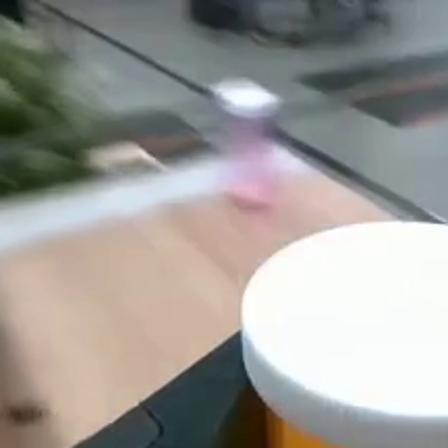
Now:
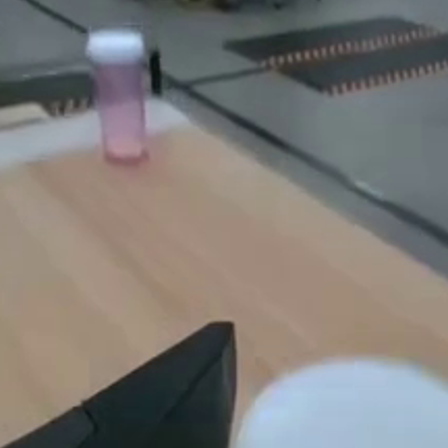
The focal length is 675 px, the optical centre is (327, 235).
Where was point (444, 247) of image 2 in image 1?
out of view
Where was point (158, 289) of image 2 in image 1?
hidden
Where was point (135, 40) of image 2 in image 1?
[267, 94]
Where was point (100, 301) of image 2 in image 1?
hidden
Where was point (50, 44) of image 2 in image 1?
[138, 85]
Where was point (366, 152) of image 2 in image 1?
[440, 184]
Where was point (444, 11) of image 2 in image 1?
out of view
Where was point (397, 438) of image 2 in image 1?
out of view
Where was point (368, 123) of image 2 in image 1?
[441, 155]
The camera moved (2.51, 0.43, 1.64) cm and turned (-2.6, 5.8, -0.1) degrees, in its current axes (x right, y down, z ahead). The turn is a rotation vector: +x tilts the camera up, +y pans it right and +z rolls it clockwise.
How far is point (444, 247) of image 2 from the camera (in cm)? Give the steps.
Same point in image 1: out of view, so can't triangulate
Estimated depth: about 221.7 cm
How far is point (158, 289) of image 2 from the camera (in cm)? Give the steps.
Same point in image 1: hidden, so can't triangulate
Estimated depth: about 25.3 cm
